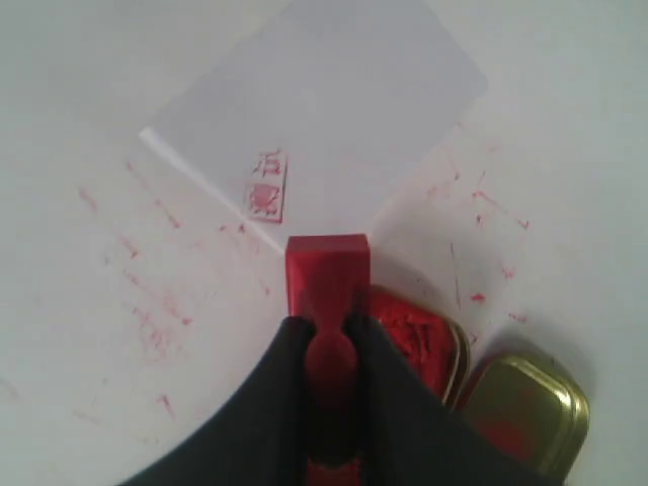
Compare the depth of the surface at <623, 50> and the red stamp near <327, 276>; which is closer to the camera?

Going with the red stamp near <327, 276>.

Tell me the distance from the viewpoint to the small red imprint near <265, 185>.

Roughly 0.247 m.

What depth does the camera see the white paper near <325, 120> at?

About 0.257 m from the camera.

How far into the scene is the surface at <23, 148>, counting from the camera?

I'd say 0.216 m.

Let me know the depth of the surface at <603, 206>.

About 0.316 m.

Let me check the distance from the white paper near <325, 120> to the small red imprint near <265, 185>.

~0.046 m

